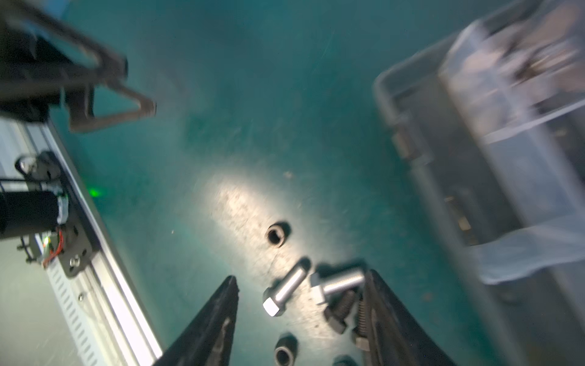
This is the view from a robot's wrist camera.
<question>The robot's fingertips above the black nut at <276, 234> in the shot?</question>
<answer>No.</answer>
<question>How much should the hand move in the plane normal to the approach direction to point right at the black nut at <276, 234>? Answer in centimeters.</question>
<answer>Left 1.8 cm / down 6.3 cm.</answer>
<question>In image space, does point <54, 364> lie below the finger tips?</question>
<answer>Yes.</answer>
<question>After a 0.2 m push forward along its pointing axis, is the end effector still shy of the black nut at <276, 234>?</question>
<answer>No.</answer>
